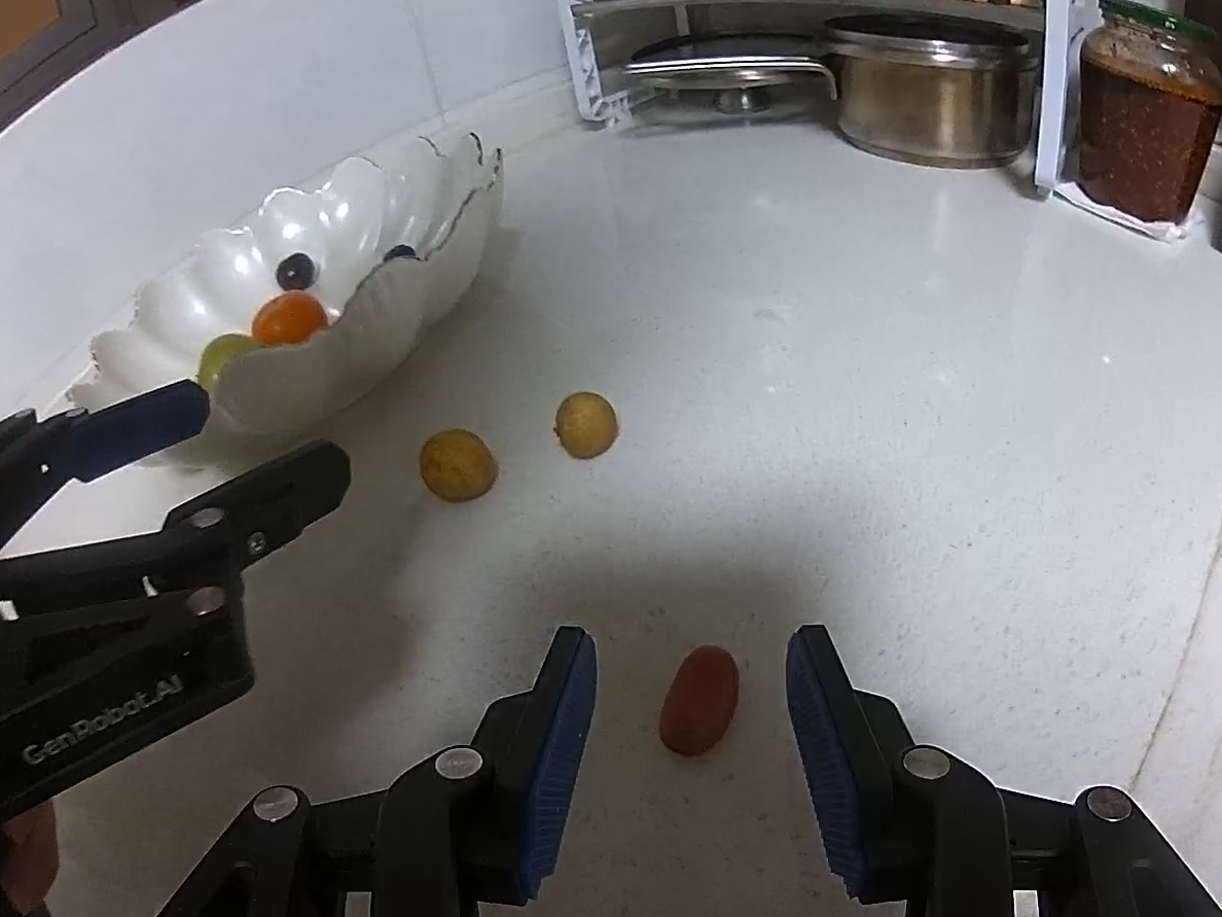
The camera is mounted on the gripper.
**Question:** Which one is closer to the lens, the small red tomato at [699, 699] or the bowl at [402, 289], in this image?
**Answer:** small red tomato

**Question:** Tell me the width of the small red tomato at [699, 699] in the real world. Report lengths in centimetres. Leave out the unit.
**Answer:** 1.8

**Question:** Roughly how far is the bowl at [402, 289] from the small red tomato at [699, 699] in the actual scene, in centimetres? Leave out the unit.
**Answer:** 19.1

